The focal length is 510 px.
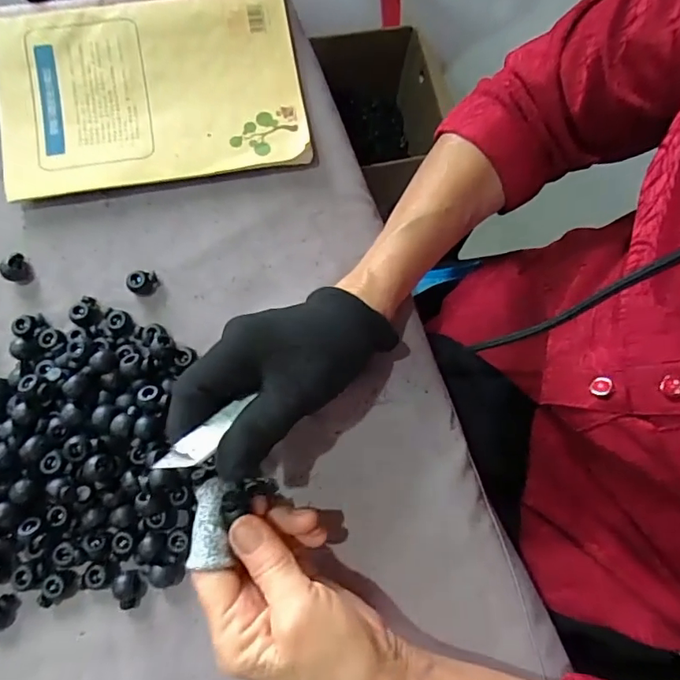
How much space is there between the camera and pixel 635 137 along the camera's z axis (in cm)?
32.9

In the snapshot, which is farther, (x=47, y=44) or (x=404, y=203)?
(x=47, y=44)

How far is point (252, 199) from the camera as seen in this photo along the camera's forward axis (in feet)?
1.172

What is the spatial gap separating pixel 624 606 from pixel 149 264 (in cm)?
41.1

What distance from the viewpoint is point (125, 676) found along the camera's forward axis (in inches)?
11.28

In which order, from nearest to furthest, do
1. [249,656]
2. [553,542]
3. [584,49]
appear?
[249,656], [584,49], [553,542]

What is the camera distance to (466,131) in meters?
0.333

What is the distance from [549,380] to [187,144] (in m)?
0.297

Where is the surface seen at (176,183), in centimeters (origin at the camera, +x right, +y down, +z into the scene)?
(-11.4, -11.0, 35.2)

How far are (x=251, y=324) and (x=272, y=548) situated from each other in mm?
113

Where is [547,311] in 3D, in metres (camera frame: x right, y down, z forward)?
(0.157, -0.022, 0.385)

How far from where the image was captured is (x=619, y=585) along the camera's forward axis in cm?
36.5

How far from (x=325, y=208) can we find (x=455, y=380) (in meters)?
0.168

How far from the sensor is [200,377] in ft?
0.823

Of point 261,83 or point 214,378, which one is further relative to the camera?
point 261,83

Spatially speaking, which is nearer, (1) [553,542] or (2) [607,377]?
(2) [607,377]

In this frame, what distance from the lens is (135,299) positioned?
1.100 ft

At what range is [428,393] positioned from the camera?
326 millimetres

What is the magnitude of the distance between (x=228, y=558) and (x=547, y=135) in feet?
1.046

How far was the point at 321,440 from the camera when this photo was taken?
321 mm

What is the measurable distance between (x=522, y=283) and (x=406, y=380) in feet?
0.548

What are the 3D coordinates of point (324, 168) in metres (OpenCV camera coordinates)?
(-0.011, -0.123, 0.361)

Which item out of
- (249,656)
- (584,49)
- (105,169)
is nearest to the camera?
(249,656)
